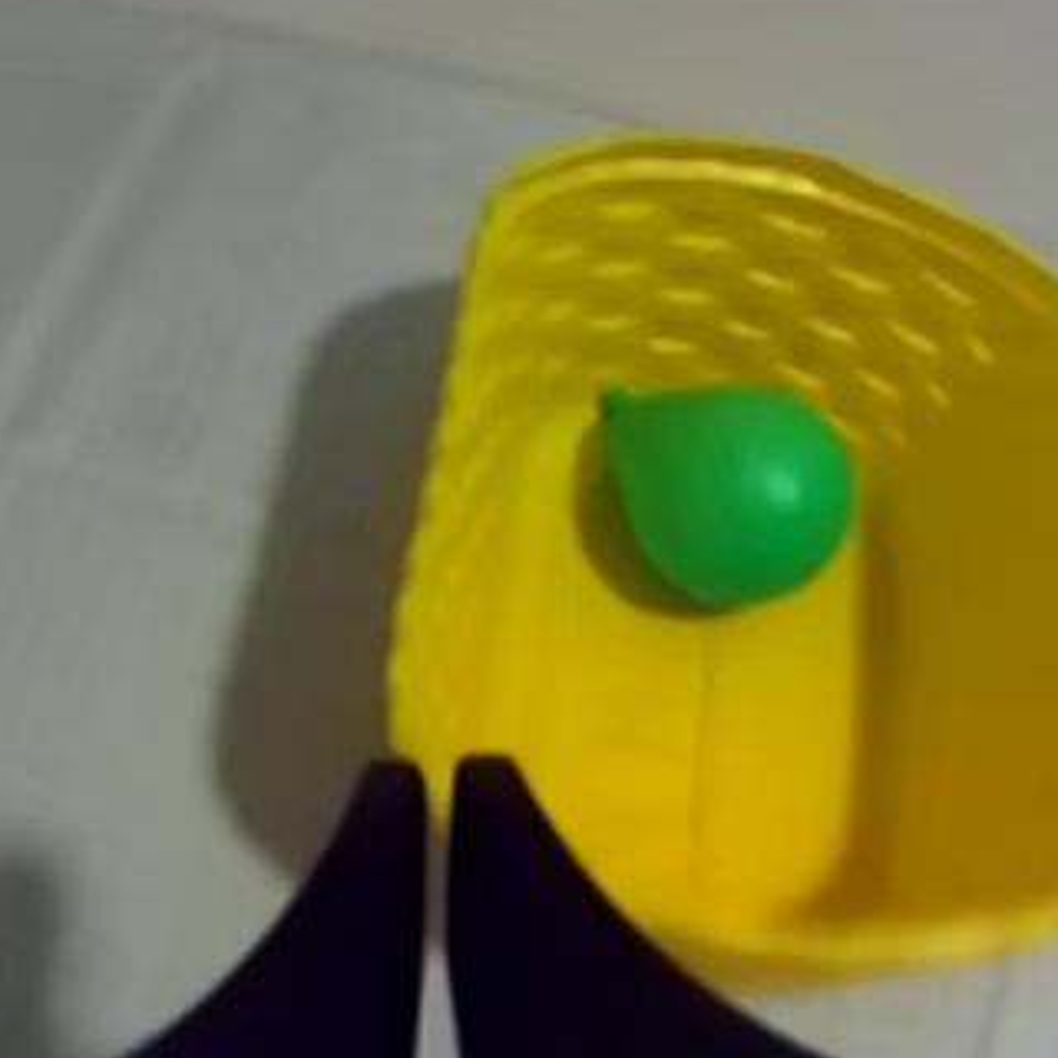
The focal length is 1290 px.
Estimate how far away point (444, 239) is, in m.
0.479
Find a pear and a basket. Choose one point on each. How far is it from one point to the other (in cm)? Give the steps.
Pear: at (729, 494), depth ≈ 36.3 cm
Basket: at (1033, 725), depth ≈ 31.2 cm
Offset in the image plane ≈ 9.8 cm
Depth offset = 36.3 − 31.2 = 5.1 cm
Distance = √(offset in the image plane² + depth offset²) = √(9.8² + 5.1²) = 11.0 cm
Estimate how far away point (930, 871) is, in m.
0.331
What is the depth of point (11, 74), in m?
0.510
